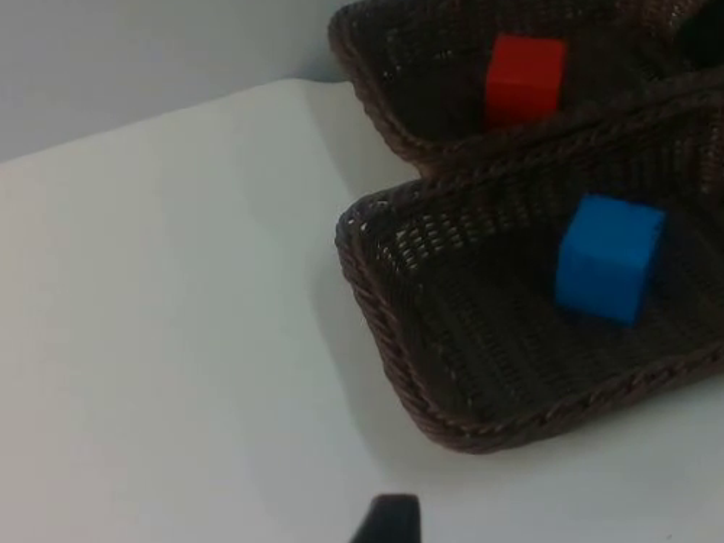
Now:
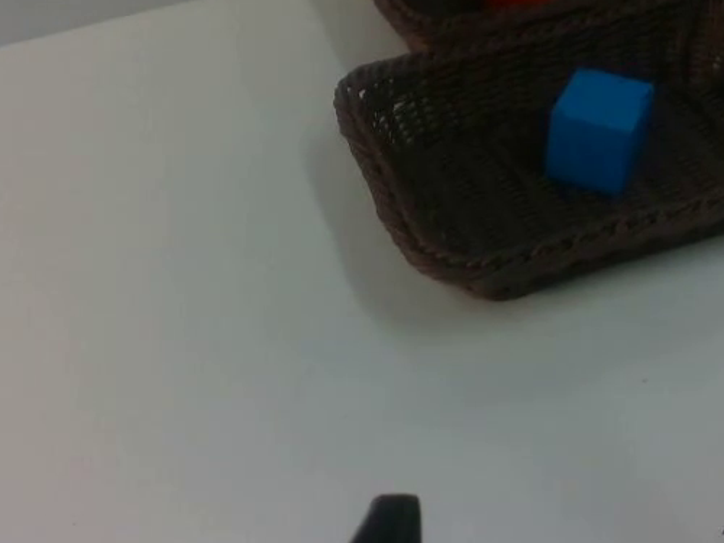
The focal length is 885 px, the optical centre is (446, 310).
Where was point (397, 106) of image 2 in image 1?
[400, 234]
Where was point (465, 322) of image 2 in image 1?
[479, 471]
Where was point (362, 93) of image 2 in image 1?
[364, 226]
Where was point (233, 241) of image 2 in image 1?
[236, 383]
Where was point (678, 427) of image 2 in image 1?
out of view
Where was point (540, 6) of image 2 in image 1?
[544, 125]
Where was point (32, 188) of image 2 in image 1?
[28, 330]
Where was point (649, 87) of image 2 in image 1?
[660, 215]
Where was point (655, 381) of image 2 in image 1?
[680, 537]
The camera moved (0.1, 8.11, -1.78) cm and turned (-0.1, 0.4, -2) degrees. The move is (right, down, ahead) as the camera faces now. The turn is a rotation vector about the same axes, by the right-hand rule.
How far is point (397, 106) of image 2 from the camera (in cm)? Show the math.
Same point in image 1: (400, 234)
Lens distortion: small
With the camera's turn undone = (400, 234) rotated by (0.1, -0.4, 2) degrees = (397, 231)
Disparity in y = 231 - 106 = 125 px
Pixels from centre = 231 - 310 = -79 px
Depth = (focal length * move down - pixels from centre * move ahead) / disparity = (885 * 8.11 - (-79) * (-1.78)) / 125 = (7177.35 - 140.62) / 125 = 7036.73 / 125 = 56.3 cm
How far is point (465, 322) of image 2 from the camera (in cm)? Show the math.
Same point in image 1: (479, 471)
Lens distortion: small
With the camera's turn undone = (479, 471) rotated by (0.1, -0.4, 2) degrees = (467, 470)
Disparity in y = 470 - 322 = 148 px
Pixels from centre = 470 - 310 = 160 px
Depth = (focal length * move down - pixels from centre * move ahead) / disparity = (885 * 8.11 - 160 * (-1.78)) / 148 = (7177.35 - (-284.8)) / 148 = 7462.15 / 148 = 50.4 cm
